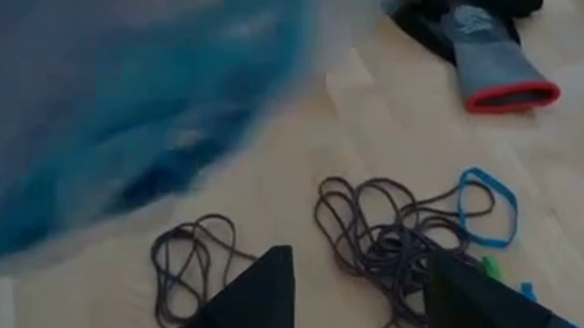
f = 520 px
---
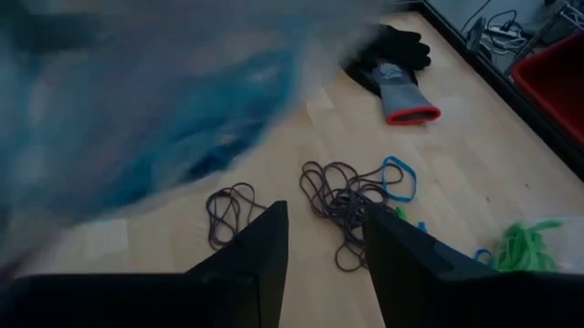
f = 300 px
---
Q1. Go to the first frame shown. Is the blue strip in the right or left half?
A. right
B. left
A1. A.

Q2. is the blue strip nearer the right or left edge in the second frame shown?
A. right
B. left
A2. A.

